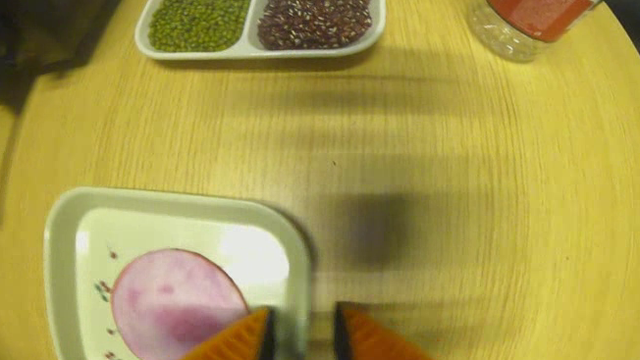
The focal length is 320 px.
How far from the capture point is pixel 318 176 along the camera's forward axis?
0.500ft

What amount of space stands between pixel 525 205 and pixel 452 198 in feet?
0.161

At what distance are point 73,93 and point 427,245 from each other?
253mm

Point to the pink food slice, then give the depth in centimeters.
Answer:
[173,304], 13.5 centimeters

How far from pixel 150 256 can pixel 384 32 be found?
196 millimetres

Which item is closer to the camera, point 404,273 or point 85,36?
point 404,273

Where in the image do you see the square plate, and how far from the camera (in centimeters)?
[80,216], 14.6 centimeters

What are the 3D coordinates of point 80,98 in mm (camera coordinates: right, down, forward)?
(-165, -65, 165)

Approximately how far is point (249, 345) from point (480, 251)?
121mm

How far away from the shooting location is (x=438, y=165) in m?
0.154

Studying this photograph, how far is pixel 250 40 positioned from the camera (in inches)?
5.83

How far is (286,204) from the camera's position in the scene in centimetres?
15.0

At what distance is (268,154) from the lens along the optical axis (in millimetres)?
155

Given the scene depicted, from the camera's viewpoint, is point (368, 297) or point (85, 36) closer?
point (368, 297)

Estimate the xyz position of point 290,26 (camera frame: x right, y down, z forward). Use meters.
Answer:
(-0.015, -0.096, 0.154)

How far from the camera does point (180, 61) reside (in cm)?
16.7

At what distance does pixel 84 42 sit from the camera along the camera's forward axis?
6.88 inches

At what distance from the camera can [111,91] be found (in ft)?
0.540
